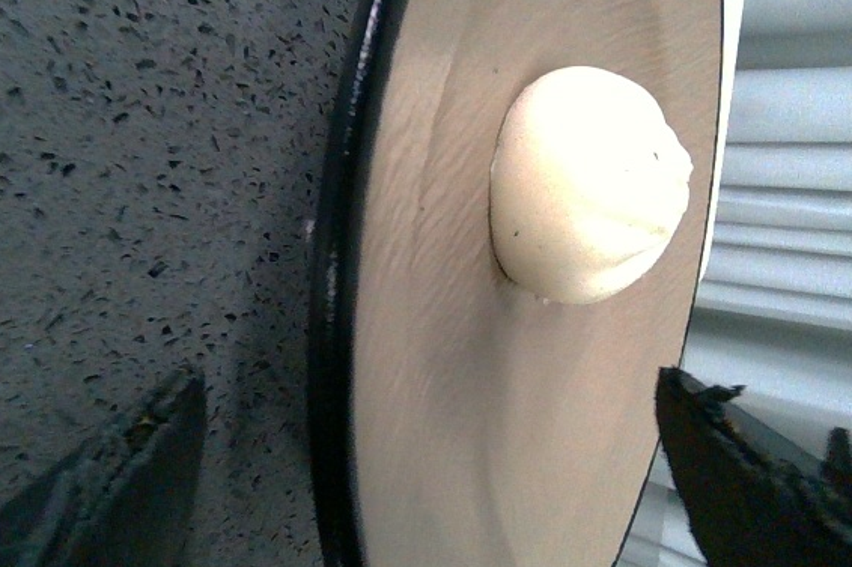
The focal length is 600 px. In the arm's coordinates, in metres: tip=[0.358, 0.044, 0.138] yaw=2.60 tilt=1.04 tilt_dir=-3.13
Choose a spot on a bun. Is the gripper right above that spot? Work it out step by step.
Bun: at (589, 184)
Going straight down, the gripper lands at: (258, 353)
Error right in the picture ≈ 0.042 m
Error up in the picture ≈ 0.036 m
Picture right, in the arm's axes = (cos(yaw), sin(yaw)) = (cos(2.60), sin(2.60)) = (-0.857, 0.516)
Picture up, in the arm's axes = (-sin(yaw), cos(yaw)) = (-0.516, -0.857)
Move = error right * picture right + error up * picture up = 0.042 * (-0.857, 0.516) + 0.036 * (-0.516, -0.857) = (-0.055, -0.009) m
New position = tip + move = (0.358, 0.044) + (-0.055, -0.009) = (0.303, 0.035) m
Length of the move = sqrt((-0.055)^2 + (-0.009)^2) = 0.056 m
Lined up (within 0.02 m)? 0.056 >= 0.02, so no
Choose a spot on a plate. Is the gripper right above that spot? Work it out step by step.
Plate: at (431, 379)
Going straight down, the gripper lands at: (258, 353)
Error right in the picture ≈ 0.026 m
Error up in the picture ≈ -0.006 m
Picture right, in the arm's axes = (cos(yaw), sin(yaw)) = (cos(2.60), sin(2.60)) = (-0.857, 0.516)
Picture up, in the arm's axes = (-sin(yaw), cos(yaw)) = (-0.516, -0.857)
Move = error right * picture right + error up * picture up = 0.026 * (-0.857, 0.516) + (-0.006) * (-0.516, -0.857) = (-0.019, 0.019) m
New position = tip + move = (0.358, 0.044) + (-0.019, 0.019) = (0.339, 0.063) m
Length of the move = sqrt((-0.019)^2 + 0.019^2) = 0.027 m
Lined up (within 0.02 m)? 0.027 >= 0.02, so no
